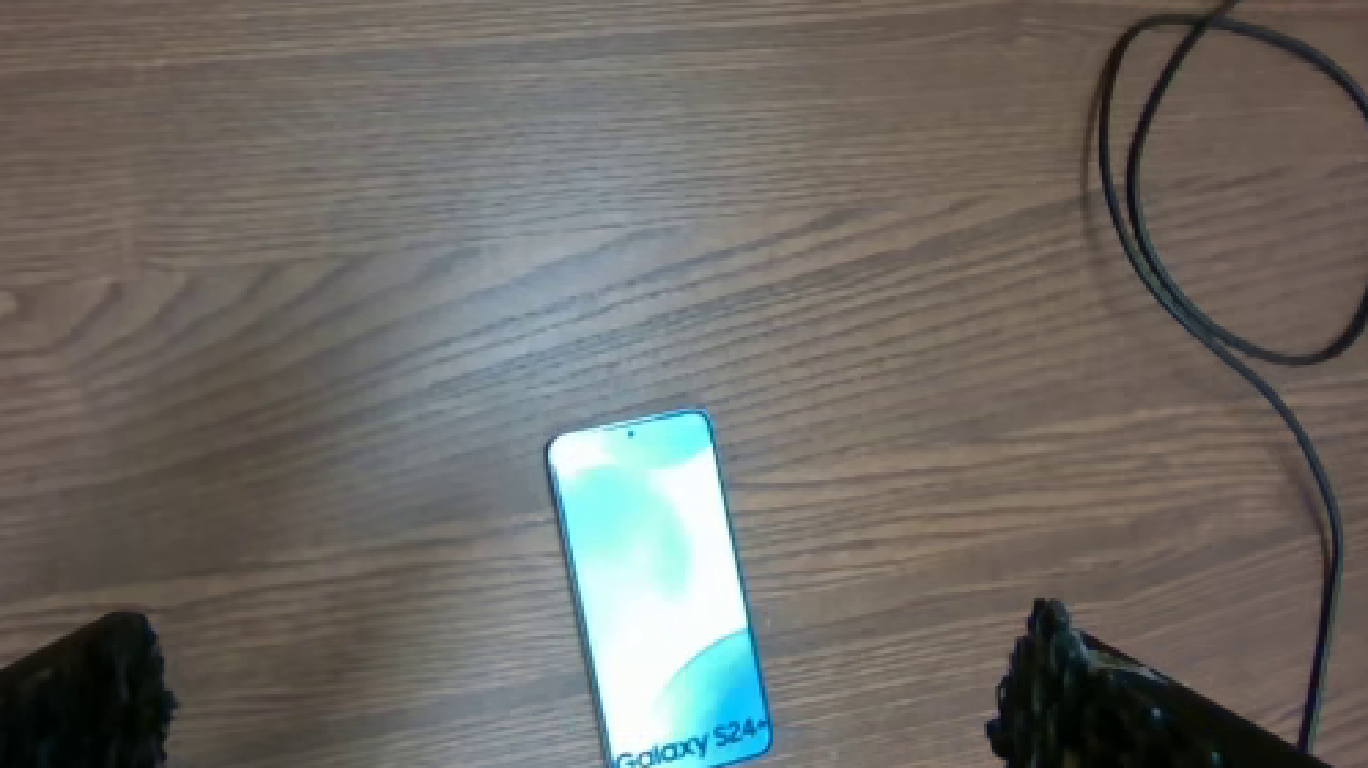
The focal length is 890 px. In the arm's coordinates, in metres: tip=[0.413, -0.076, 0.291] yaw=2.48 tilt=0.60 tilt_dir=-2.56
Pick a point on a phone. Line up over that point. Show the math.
Phone: pixel (662, 604)
Where the gripper would land: (446, 498)
Offset right in the picture ≈ 0.094 m
Offset up in the picture ≈ -0.046 m
Picture right, in the arm's axes = (cos(yaw), sin(yaw)) = (cos(2.48), sin(2.48)) = (-0.789, 0.614)
Picture up, in the arm's axes = (-sin(yaw), cos(yaw)) = (-0.614, -0.789)
Move = offset right × picture right + offset up × picture up = 0.094 × (-0.789, 0.614) + (-0.046) × (-0.614, -0.789) = (-0.046, 0.094) m
New position = tip + move = (0.413, -0.076) + (-0.046, 0.094) = (0.367, 0.018) m
Length of the move = √((-0.046)² + 0.094²) = 0.105 m
Already lined up (within 0.02 m)? 0.105 ≥ 0.02, so no
